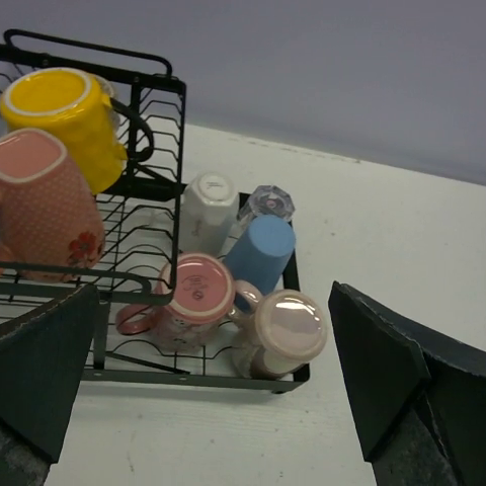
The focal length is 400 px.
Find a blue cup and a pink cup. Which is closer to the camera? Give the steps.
Blue cup: pixel (258, 258), depth: about 46.4 cm
Pink cup: pixel (183, 324), depth: about 41.3 cm
Comparison: 41.3 < 46.4
Closer: pink cup
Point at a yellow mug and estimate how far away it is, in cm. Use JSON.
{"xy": [62, 101], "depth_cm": 30.9}
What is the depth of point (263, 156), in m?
0.760
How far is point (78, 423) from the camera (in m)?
0.453
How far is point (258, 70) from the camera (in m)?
0.697
